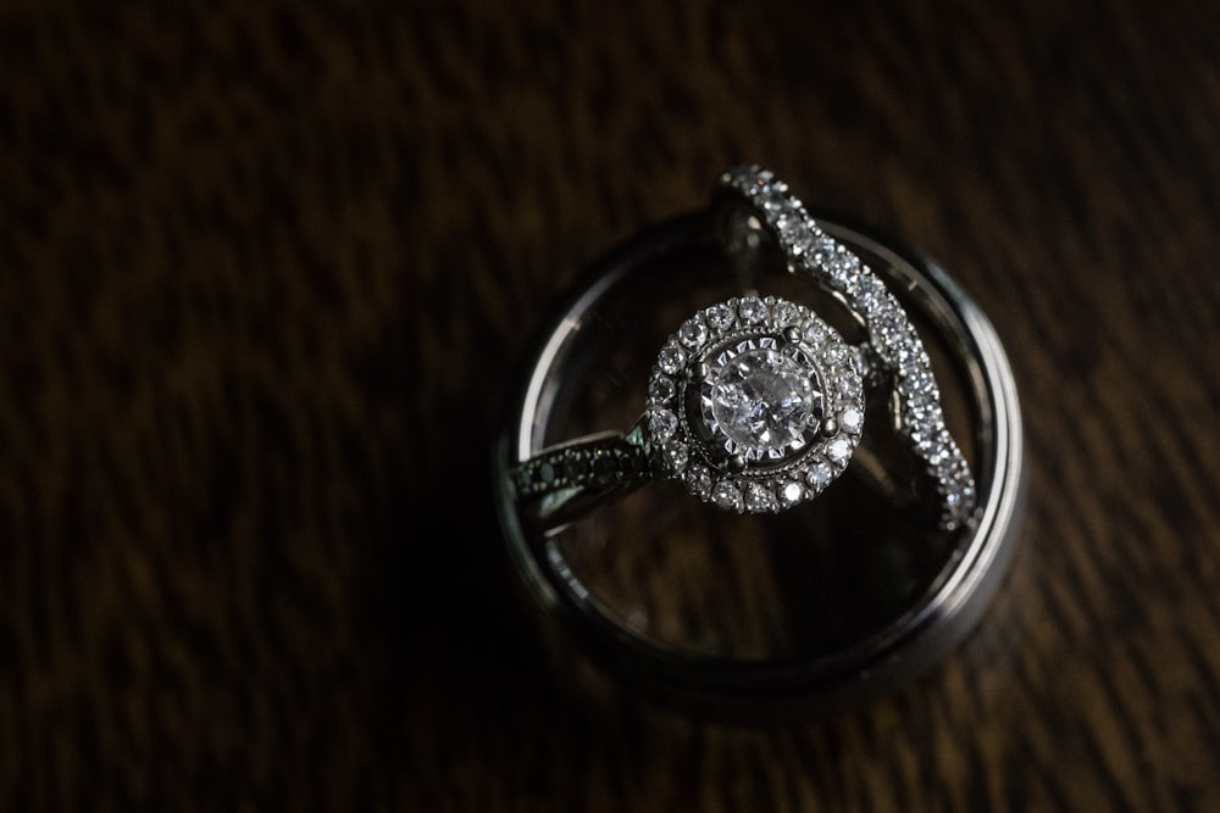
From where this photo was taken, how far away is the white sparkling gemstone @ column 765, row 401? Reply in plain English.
The camera is separated from the white sparkling gemstone @ column 765, row 401 by 8.2 cm.

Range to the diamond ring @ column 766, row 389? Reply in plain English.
In camera coordinates, the diamond ring @ column 766, row 389 has a depth of 8.3 cm.

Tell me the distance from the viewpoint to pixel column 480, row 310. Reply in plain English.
Pixel column 480, row 310 lies at roughly 10.5 cm from the camera.

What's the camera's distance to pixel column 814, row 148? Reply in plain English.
The range from the camera to pixel column 814, row 148 is 10.5 cm.

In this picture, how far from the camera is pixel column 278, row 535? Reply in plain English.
The estimated depth of pixel column 278, row 535 from the camera is 10.2 cm.

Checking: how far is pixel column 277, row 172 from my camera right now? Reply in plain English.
The camera depth at pixel column 277, row 172 is 10.8 cm.

